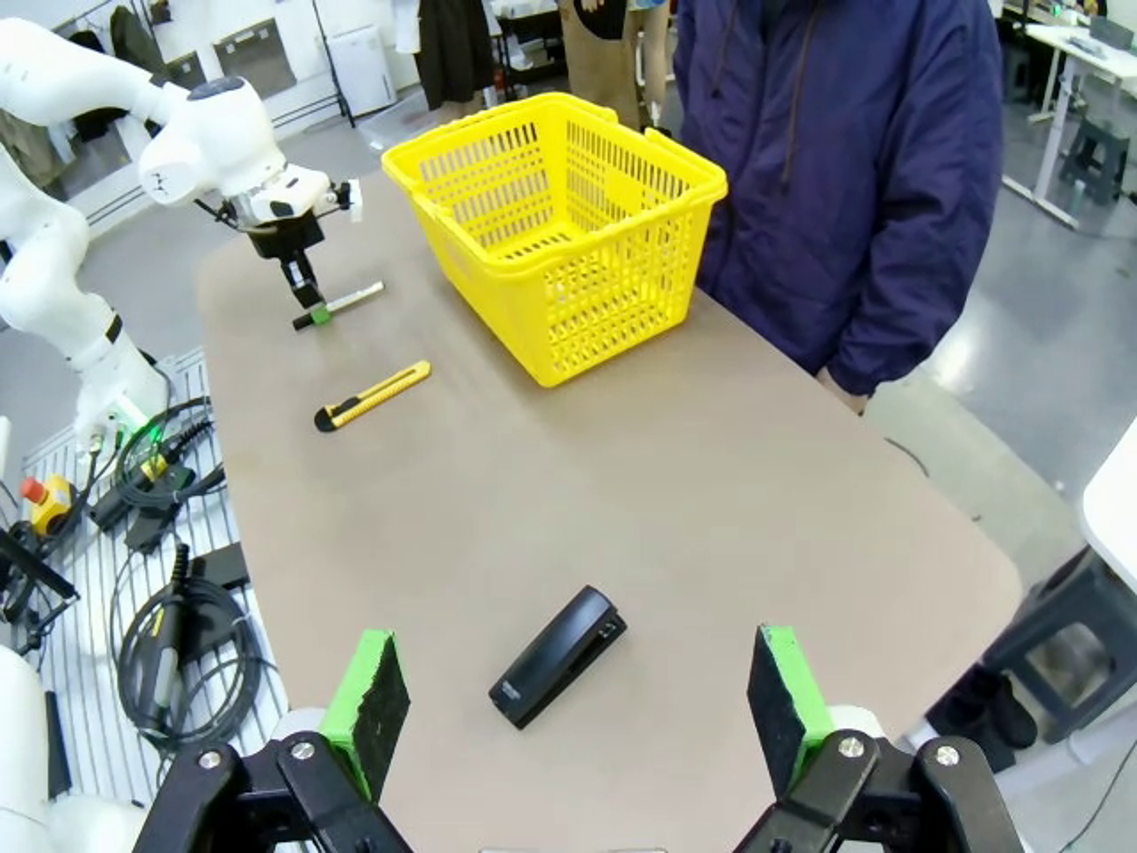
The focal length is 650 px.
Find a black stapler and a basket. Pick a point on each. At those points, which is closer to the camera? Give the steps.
Black stapler: pixel (590, 622), depth ≈ 45.5 cm
Basket: pixel (562, 217), depth ≈ 86.2 cm
Compare the depths: 45.5 < 86.2
Answer: black stapler
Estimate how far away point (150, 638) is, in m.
0.64
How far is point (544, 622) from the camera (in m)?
0.51
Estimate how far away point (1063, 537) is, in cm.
139.5
